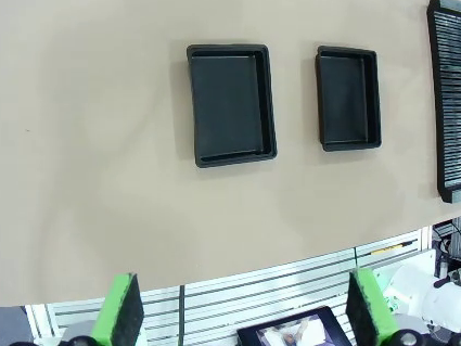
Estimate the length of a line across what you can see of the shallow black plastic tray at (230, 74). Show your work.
Physical size ~ 18.9 cm
Edge pixels: (228, 44), (236, 162)
Apparent size = sqrt((236 - 228)**2 + (162 - 44)**2) = 118 px
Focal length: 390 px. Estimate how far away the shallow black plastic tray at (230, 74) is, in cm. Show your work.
Distance = focal length * physical size / apparent size = 390 * 18.9 / 118 = 62.5 cm
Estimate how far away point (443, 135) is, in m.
0.813
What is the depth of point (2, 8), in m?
0.487
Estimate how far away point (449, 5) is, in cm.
77.2
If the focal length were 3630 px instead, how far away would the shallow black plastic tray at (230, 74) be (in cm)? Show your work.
Distance = focal length * physical size / apparent size = 3630 * 18.9 / 118 = 581.4 cm
